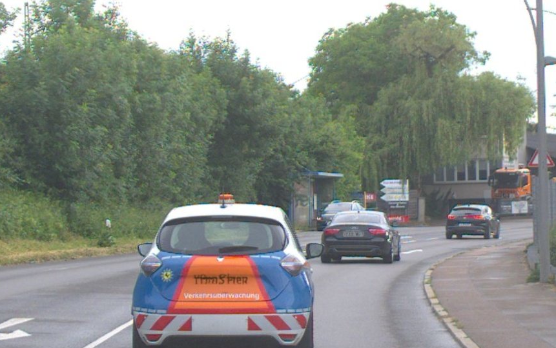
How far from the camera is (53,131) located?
70.6 metres

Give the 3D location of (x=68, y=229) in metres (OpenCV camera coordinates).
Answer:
(-6.31, 1.66, 66.53)

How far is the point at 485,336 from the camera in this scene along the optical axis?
80.2 feet

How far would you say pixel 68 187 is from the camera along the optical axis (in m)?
71.4

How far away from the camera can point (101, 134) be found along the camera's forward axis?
2813 inches

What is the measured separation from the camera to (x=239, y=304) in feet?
65.2

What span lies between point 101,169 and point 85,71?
319cm

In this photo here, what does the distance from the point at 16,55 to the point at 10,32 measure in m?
1.50

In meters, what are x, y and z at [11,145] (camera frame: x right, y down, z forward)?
(-7.91, -0.84, 65.60)

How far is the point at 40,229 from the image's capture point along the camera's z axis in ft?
209

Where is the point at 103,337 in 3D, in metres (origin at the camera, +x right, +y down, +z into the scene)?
(-1.91, 1.78, 24.16)

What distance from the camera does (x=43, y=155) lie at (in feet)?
231

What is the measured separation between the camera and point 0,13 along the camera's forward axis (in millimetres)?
65345

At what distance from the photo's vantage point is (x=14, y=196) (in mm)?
63381
